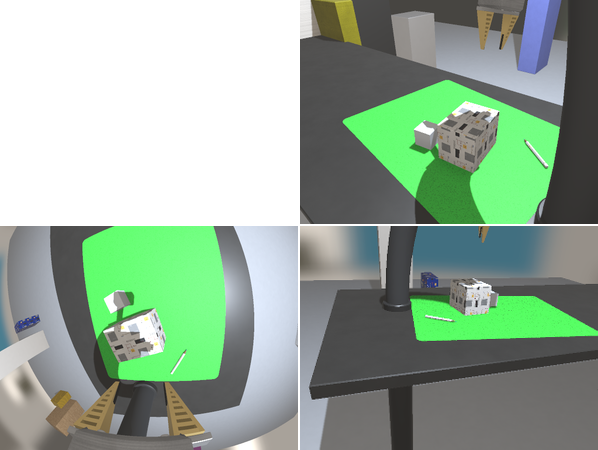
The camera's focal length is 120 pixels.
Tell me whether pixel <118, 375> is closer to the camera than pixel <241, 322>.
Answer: no
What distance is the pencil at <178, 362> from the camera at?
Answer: The camera is separated from the pencil at <178, 362> by 0.338 metres.
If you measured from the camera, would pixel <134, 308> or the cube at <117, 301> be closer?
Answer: In the depth comparison of pixel <134, 308> and the cube at <117, 301>, the closer one is the cube at <117, 301>.
